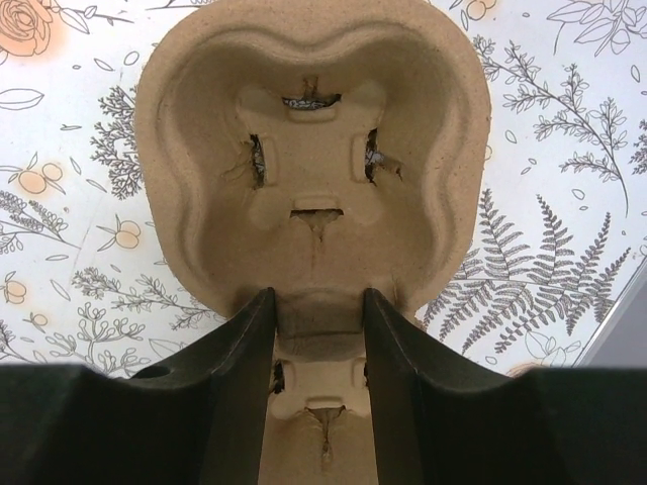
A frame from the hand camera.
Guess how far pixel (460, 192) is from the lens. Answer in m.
Around 0.125 m.
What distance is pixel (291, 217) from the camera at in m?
About 0.170 m.
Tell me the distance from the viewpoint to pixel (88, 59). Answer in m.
0.165 m or so.
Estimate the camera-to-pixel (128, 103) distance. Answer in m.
About 0.173 m.
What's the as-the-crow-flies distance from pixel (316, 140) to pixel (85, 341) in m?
That's roughly 0.171 m.
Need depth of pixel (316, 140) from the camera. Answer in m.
Somewhere near 0.157 m.
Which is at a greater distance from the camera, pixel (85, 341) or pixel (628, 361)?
Pixel (628, 361) is the farther one.
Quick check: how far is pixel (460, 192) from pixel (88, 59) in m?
About 0.160 m apart.
